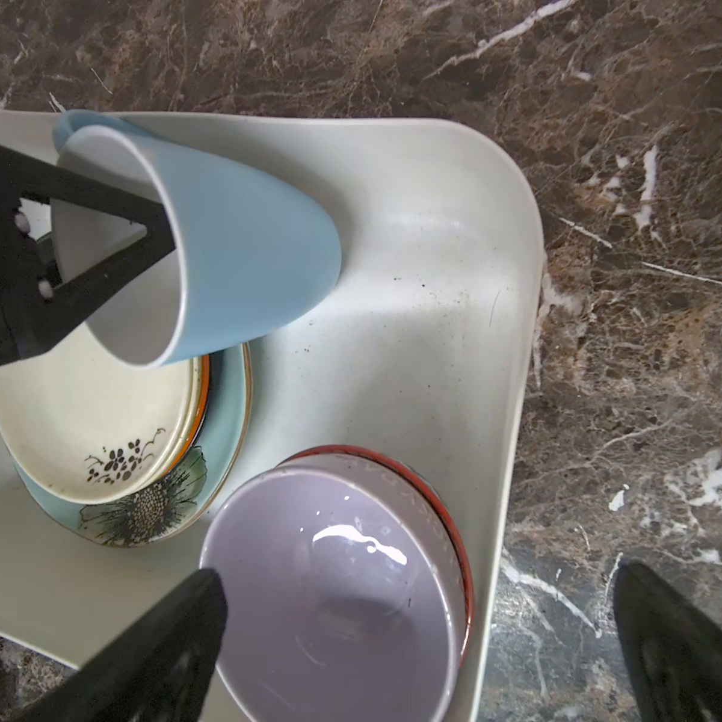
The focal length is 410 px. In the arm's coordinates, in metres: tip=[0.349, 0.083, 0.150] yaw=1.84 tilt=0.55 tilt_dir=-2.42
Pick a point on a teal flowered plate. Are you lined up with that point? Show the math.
Teal flowered plate: pixel (137, 512)
Spot straight below the gripper: (478, 459)
Offset right in the picture ≈ -0.216 m
Offset up in the picture ≈ -0.039 m
Picture right, in the arm's axes = (cos(yaw), sin(yaw)) = (cos(1.84), sin(1.84)) = (-0.266, 0.964)
Picture up, in the arm's axes = (-sin(yaw), cos(yaw)) = (-0.964, -0.266)
Move = offset right · picture right + offset up · picture up = -0.216 · (-0.266, 0.964) + (-0.039) · (-0.964, -0.266) = (0.095, -0.198) m
Target = tip + move = (0.349, 0.083) + (0.095, -0.198) = (0.444, -0.115) m
Length of the move = √(0.095² + (-0.198)²) = 0.220 m
Lined up (within 0.02 m)? 0.220 ≥ 0.02, so no
